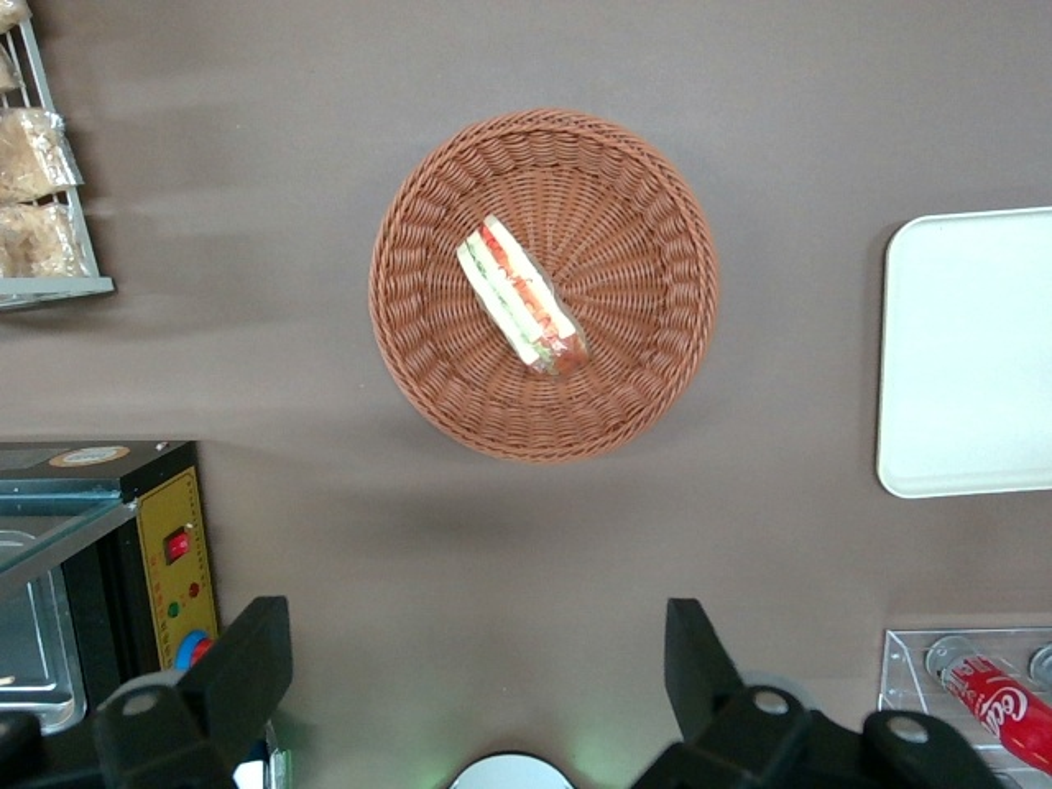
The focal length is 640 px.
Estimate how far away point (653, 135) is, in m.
0.56
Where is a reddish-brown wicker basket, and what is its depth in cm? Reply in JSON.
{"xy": [429, 364], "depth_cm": 58.2}
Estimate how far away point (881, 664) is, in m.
0.67
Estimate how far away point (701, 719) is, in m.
0.12
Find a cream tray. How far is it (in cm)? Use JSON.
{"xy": [970, 352], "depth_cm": 59.6}
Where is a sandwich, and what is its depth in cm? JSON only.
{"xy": [523, 299], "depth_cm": 49.1}
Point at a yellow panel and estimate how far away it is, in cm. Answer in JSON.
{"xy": [173, 561], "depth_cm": 58.3}
